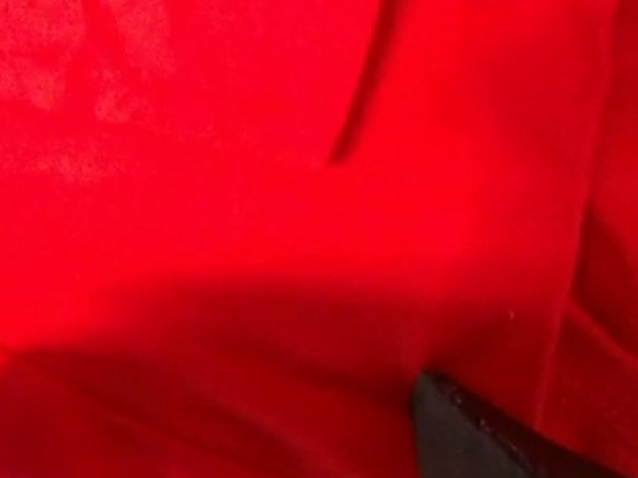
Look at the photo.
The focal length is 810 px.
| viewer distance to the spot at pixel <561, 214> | 5.6 inches |
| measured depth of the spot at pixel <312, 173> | 5.7 inches |
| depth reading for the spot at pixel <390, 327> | 5.8 inches |
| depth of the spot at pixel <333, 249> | 5.7 inches |
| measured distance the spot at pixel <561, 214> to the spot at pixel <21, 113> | 3.8 inches |
